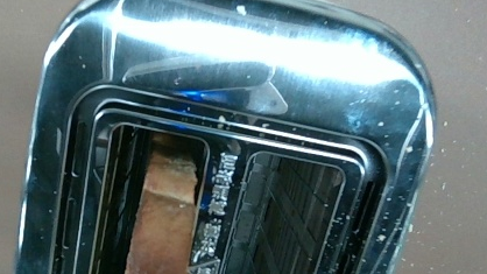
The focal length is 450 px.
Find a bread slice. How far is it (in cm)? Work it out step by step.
Pixel: (157, 259)
Opposite edges: (128, 253), (189, 263)
Apparent size = sqrt((189 - 128)^2 + (263 - 253)^2) = 62 px
Physical size ≈ 1.9 cm
Depth = focal length * physical size / apparent size = 450 * 1.9 / 62 = 13.8 cm
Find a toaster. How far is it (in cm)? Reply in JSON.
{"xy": [383, 131], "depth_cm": 16.0}
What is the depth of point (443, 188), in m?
0.353
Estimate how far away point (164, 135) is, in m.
0.175
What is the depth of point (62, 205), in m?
0.174
